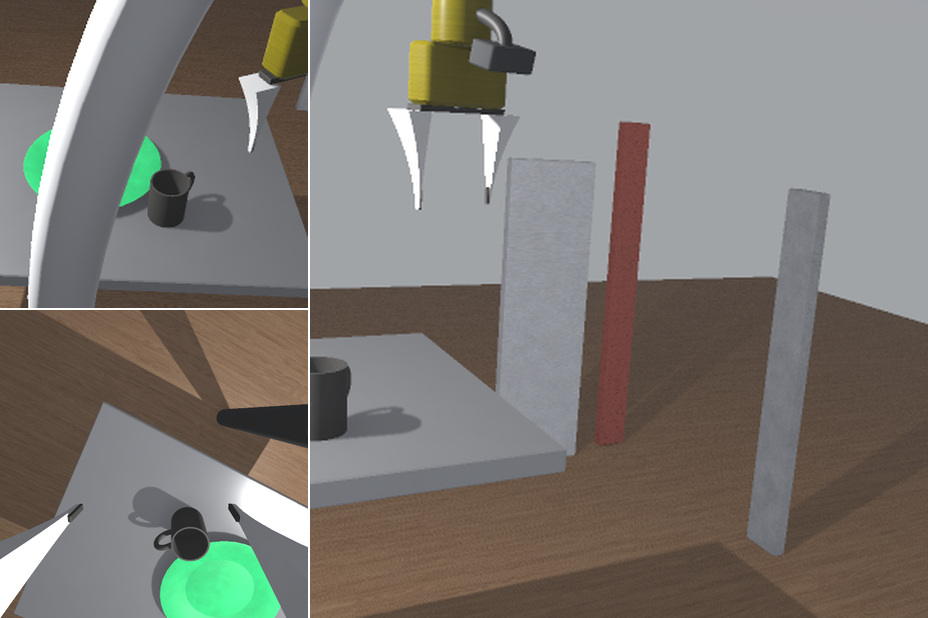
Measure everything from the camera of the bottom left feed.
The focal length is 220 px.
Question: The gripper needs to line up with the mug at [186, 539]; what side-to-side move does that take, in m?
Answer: 0.043 meters to the right.

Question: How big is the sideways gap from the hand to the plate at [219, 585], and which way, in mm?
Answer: 119 millimeters to the right.

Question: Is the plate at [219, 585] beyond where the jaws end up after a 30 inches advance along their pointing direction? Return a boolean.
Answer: False

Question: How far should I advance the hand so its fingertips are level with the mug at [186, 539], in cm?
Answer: 26.2 centimeters.

